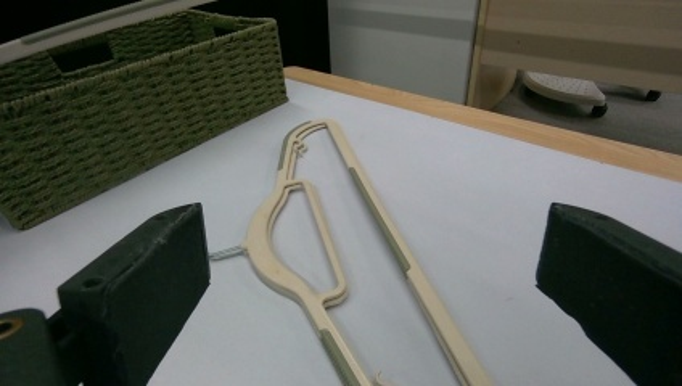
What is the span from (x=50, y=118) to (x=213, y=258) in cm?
22.2

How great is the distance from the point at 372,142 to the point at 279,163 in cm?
11.9

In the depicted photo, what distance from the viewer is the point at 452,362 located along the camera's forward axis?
21.7 cm

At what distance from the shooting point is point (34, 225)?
363 millimetres

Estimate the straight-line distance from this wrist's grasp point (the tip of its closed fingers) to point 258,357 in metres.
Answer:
0.17

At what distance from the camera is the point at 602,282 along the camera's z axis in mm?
74

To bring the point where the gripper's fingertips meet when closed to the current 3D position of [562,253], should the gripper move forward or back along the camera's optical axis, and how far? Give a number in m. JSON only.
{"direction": "back", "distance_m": 0.029}

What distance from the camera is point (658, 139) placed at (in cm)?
143.5

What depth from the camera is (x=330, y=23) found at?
1.65m

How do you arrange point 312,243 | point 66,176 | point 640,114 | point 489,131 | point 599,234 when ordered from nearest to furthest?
point 599,234, point 312,243, point 66,176, point 489,131, point 640,114

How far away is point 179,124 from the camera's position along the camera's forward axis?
438 mm

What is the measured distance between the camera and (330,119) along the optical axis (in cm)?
48.3

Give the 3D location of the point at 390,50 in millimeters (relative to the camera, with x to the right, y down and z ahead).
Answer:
(224, -642, 1575)

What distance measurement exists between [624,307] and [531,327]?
0.19 metres

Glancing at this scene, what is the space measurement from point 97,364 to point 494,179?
0.36m

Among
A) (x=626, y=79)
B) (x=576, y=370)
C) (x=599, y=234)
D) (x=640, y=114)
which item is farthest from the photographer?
(x=640, y=114)

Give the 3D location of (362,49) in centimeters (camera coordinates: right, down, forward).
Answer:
(10.5, -67.7, 164.2)

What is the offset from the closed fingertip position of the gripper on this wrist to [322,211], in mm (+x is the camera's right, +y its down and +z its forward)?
(-26, 12, 229)

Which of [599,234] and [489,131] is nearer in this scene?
[599,234]

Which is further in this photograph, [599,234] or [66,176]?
[66,176]

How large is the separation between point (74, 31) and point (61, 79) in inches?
13.01

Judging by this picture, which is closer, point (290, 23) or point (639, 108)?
point (290, 23)

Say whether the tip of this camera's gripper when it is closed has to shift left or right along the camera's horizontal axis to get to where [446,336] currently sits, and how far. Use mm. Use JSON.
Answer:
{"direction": "right", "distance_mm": 60}

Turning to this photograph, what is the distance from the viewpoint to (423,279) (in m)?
0.26

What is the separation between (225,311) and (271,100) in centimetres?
35.5

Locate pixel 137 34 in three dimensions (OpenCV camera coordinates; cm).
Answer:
(-34.3, -26.8, 58.7)

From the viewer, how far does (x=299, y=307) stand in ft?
0.85
